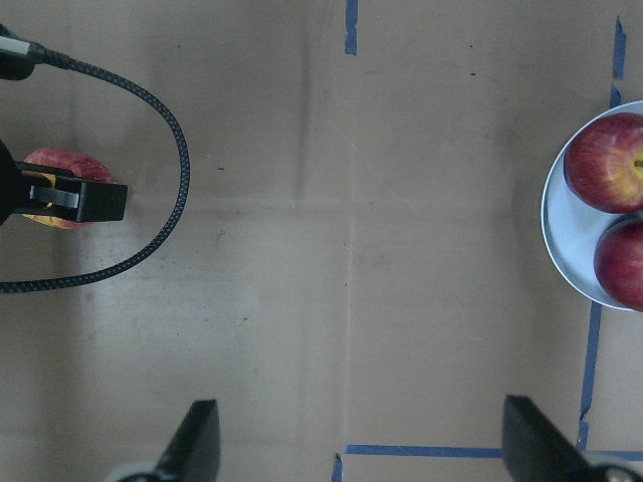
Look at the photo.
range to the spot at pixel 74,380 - 450 millimetres
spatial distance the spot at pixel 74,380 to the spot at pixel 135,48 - 315 millimetres
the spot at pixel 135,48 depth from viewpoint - 408 millimetres
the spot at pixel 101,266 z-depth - 435 millimetres
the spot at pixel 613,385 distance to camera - 442 millimetres
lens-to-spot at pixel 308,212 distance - 425 millimetres
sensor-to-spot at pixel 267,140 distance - 417 millimetres
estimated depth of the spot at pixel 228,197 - 425 millimetres
